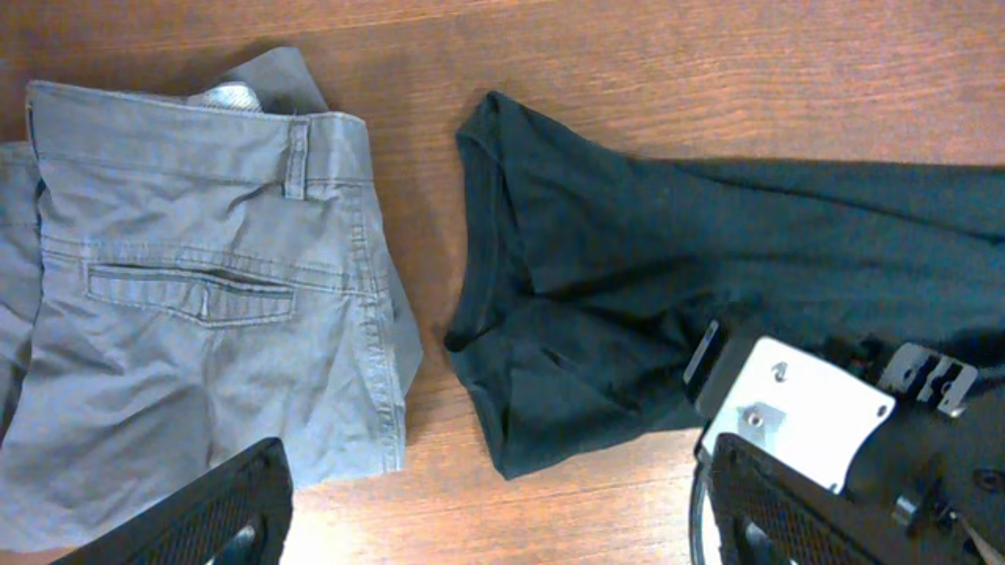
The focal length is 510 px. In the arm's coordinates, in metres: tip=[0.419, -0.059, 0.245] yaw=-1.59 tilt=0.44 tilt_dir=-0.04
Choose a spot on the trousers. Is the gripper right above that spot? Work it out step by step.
Trousers: pixel (204, 298)
Spot straight below the gripper: (497, 329)
Offset right in the picture: about -0.172 m
Offset up in the picture: about 0.020 m
Picture right, in the arm's axes = (cos(yaw), sin(yaw)) = (cos(-1.59), sin(-1.59)) = (-0.019, -1.000)
Picture up, in the arm's axes = (-sin(yaw), cos(yaw)) = (1.000, -0.019)
Move = offset right * picture right + offset up * picture up = -0.172 * (-0.019, -1.000) + 0.020 * (1.000, -0.019) = (0.023, 0.172) m
Goal = tip + move = (0.419, -0.059) + (0.023, 0.172) = (0.442, 0.113) m
Length of the move = sqrt(0.023^2 + 0.172^2) = 0.174 m
Lined up (within 0.02 m)? 0.174 >= 0.02, so no
